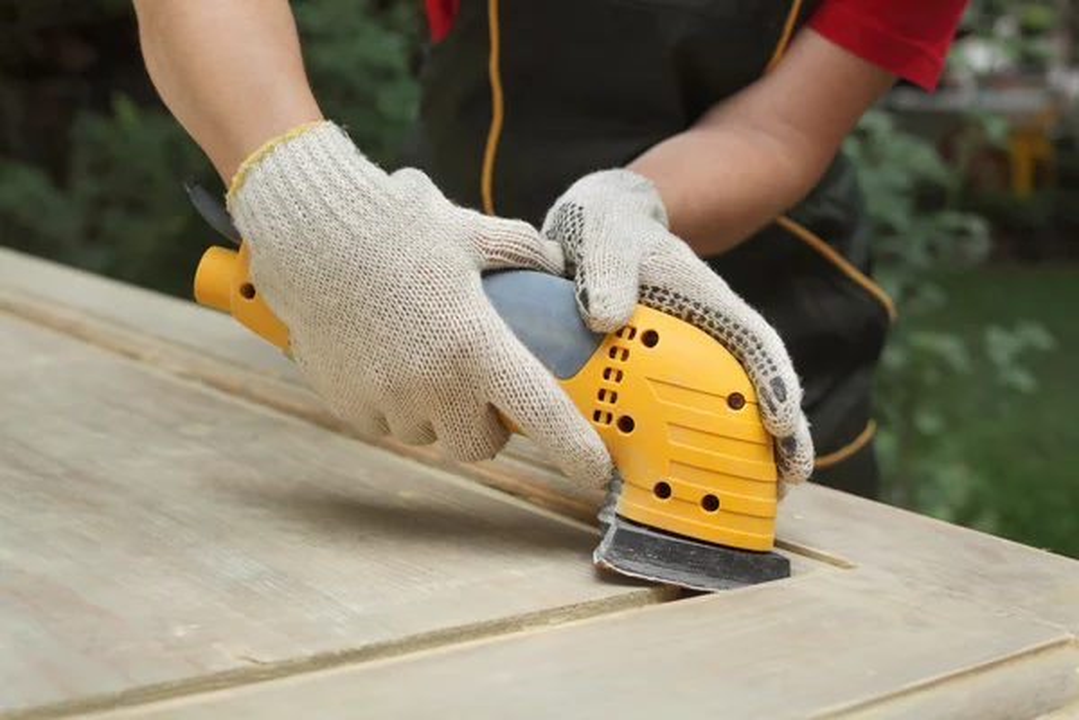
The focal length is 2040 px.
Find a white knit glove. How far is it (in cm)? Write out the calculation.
Pixel: (401, 303)
Edge pixels: (254, 155), (603, 483)
Apparent size = √((603 − 254)² + (483 − 155)²) = 479 px
Physical size ≈ 18.6 cm
Depth = focal length × physical size / apparent size = 2040 × 18.6 / 479 = 79.2 cm
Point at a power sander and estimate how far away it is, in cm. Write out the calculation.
Pixel: (630, 407)
Edge pixels: (187, 186), (775, 510)
Apparent size = √((775 − 187)² + (510 − 186)²) = 671 px
Physical size ≈ 25.6 cm
Depth = focal length × physical size / apparent size = 2040 × 25.6 / 671 = 77.8 cm
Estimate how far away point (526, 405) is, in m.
0.785
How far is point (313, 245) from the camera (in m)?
0.792
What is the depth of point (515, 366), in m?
0.782
